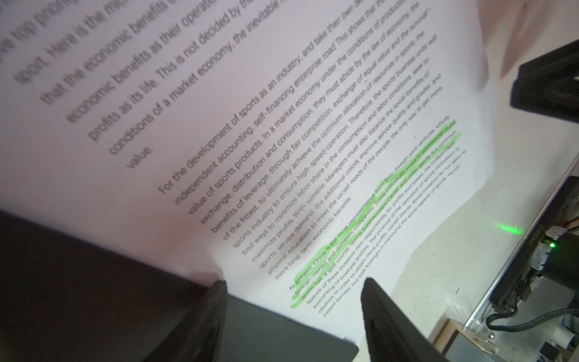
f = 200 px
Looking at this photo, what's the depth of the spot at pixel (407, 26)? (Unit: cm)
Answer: 10.4 cm
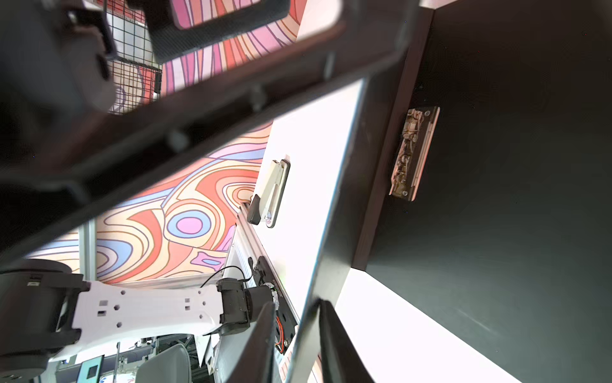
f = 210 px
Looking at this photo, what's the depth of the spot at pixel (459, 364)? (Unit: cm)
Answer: 20.1 cm
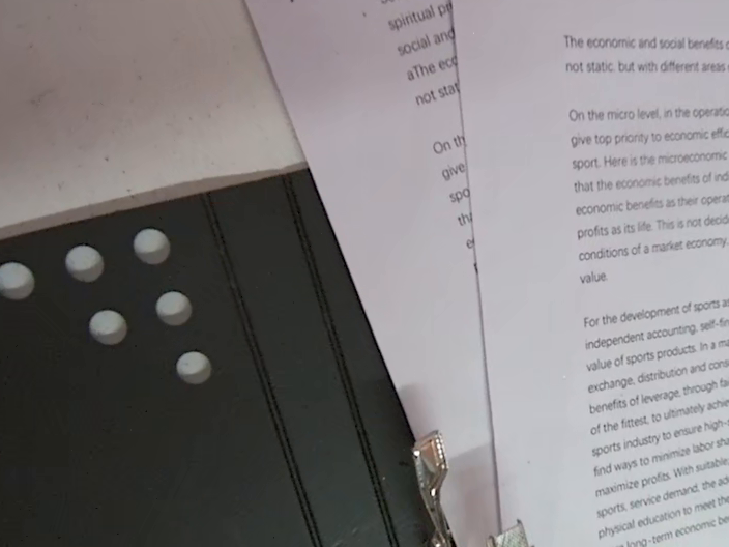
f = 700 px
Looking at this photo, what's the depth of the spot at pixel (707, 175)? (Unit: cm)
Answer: 21.0 cm
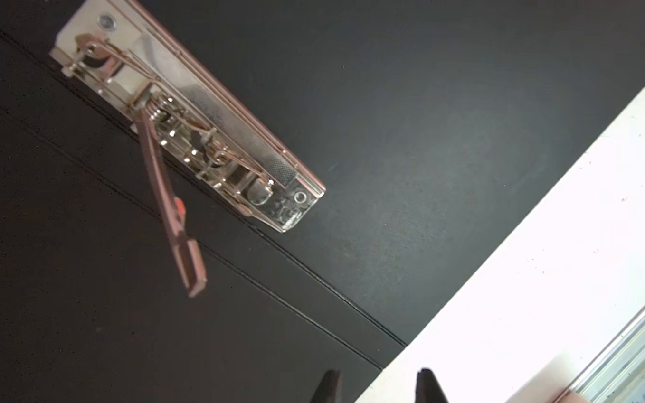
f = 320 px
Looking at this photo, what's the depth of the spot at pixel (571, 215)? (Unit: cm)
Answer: 19.0 cm
